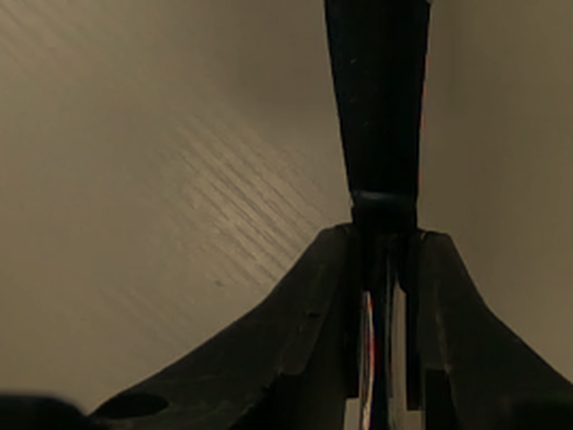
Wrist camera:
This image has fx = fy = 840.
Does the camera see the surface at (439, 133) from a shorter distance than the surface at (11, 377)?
Yes
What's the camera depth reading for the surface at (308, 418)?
9.3 centimeters
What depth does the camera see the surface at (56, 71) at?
16.9 centimeters
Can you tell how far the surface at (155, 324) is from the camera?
19.7 centimeters
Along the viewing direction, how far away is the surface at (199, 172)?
17.9 centimeters
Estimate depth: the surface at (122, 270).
19.1 centimeters
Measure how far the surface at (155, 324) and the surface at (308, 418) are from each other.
10.9 centimeters
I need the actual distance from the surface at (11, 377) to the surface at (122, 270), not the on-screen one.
3.9 centimeters
